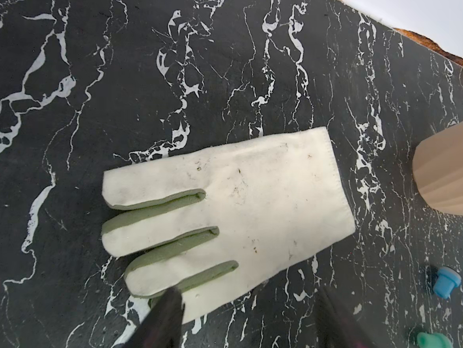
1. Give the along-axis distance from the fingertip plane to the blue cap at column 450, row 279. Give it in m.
0.181
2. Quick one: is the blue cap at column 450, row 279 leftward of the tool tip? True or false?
false
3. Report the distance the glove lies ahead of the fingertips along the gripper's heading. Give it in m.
0.148
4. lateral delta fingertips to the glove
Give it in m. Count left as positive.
+0.014
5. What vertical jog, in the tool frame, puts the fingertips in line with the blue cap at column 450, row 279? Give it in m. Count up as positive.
-0.215
